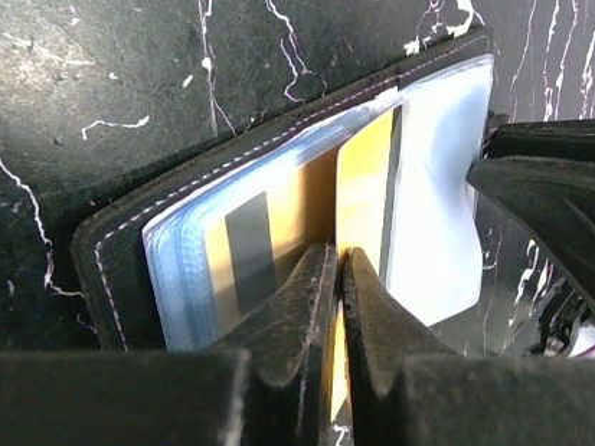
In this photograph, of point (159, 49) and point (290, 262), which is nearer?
point (159, 49)

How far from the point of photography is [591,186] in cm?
16.8

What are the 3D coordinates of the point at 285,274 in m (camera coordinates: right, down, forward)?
(-0.003, 0.013, 0.146)

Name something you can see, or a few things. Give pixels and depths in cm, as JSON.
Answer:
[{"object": "orange credit card", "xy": [363, 177], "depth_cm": 15.5}, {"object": "black card holder", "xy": [126, 235], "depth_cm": 10.6}]

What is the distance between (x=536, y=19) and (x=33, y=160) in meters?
0.202

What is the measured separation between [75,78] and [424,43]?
0.108 m

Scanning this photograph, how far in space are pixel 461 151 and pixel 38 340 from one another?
142 mm

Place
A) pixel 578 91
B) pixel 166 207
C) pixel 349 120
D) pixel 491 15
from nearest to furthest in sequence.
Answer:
pixel 166 207 → pixel 349 120 → pixel 491 15 → pixel 578 91

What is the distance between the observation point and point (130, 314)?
0.113 m

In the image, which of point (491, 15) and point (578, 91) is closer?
point (491, 15)

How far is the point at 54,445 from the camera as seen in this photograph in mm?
33

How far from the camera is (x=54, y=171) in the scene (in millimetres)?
98

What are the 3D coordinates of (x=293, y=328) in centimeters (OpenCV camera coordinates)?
(-0.1, 1.7, 9.3)

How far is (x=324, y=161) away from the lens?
0.468ft

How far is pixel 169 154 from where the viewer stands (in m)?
0.114

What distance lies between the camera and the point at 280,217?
13.7 centimetres

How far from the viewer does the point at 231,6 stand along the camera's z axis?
0.111m
